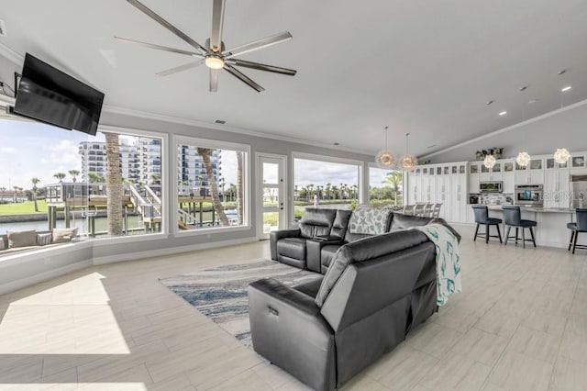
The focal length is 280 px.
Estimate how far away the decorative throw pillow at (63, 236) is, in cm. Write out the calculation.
Edge pixels: (52, 235), (76, 234)
Real size ≈ 38.3 cm
Size in pixels = √((76 − 52)² + (235 − 234)²) = 24 px
Distance = focal length × real size / size in pixels = 280 × 38.3 / 24 = 446.8 cm
